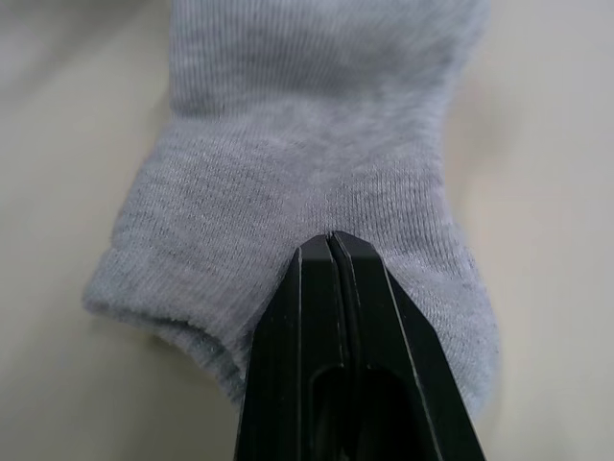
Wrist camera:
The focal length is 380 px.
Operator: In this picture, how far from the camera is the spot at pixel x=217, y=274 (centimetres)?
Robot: 8.8 cm
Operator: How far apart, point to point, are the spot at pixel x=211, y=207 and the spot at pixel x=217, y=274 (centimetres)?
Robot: 1.8 cm
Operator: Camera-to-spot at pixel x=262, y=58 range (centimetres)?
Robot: 10.8 cm
